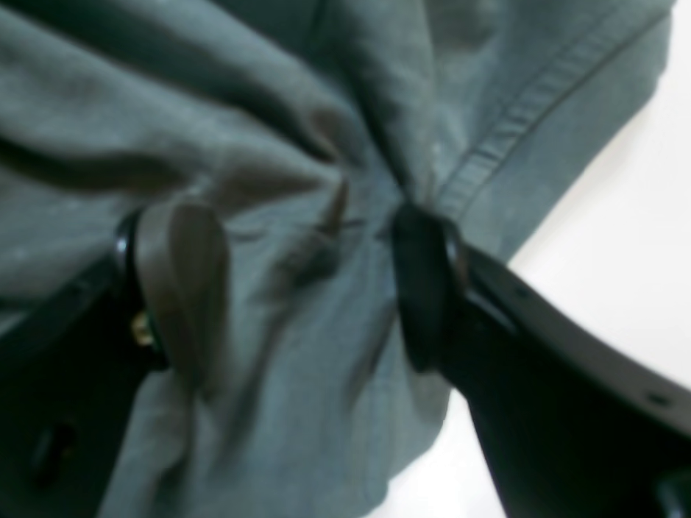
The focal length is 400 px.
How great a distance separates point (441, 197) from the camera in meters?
0.112

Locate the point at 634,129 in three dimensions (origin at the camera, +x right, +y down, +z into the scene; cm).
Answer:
(9.0, -4.0, 13.6)

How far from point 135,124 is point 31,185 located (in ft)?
0.103

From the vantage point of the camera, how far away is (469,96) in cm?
11.5

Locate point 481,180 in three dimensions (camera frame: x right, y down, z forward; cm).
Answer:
(3.6, -2.1, 11.3)

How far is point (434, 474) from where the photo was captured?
0.423ft

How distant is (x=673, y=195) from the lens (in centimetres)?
14.0

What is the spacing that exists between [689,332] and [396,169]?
115 mm

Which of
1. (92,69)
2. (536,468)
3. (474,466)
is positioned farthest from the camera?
(474,466)

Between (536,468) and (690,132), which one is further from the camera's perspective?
(690,132)

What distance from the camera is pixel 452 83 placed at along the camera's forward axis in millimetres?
115

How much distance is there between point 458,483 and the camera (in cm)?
13.2

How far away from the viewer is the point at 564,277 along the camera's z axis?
0.136 metres

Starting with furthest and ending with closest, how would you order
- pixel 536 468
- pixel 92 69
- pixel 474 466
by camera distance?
pixel 474 466, pixel 92 69, pixel 536 468

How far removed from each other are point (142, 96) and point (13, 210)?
44mm

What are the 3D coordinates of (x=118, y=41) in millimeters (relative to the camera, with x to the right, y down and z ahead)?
(-56, -54, 95)

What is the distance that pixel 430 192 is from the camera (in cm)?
11.2

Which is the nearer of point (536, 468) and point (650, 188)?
point (536, 468)

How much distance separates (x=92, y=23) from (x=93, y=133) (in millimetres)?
26

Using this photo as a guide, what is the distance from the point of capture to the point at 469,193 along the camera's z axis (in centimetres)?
11.2

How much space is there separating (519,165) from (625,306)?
64mm

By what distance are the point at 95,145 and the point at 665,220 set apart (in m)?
0.171
